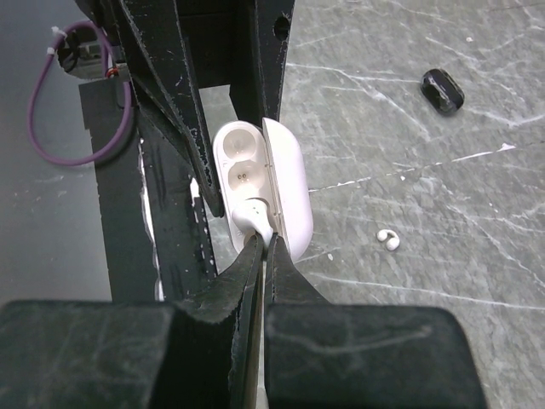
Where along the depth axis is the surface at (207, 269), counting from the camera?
0.386 m
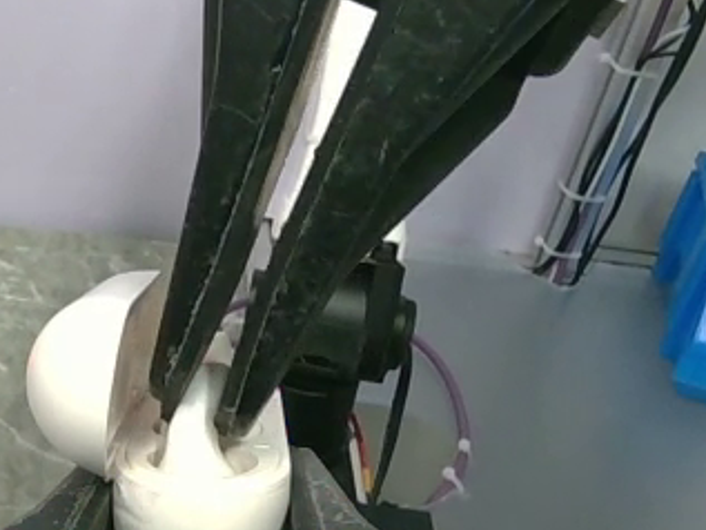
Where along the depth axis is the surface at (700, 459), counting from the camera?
0.612 m
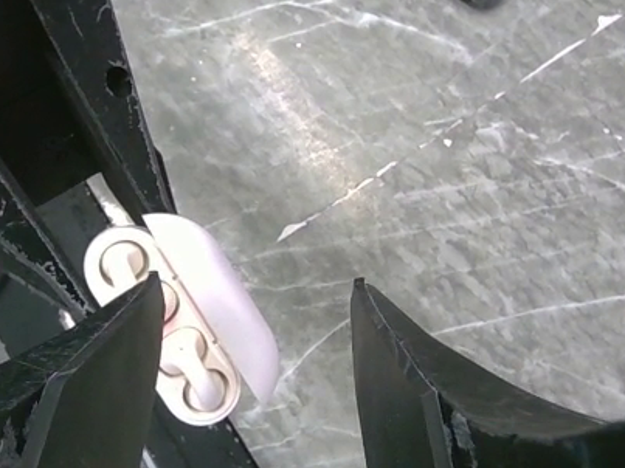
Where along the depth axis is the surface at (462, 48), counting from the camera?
0.491 m
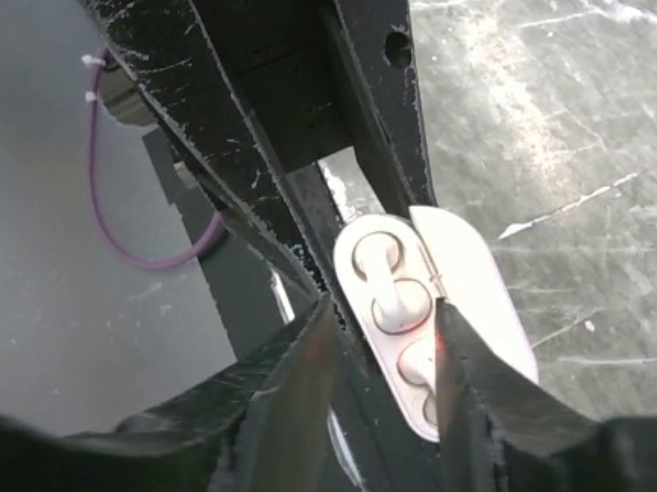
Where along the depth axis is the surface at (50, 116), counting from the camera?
0.550 m
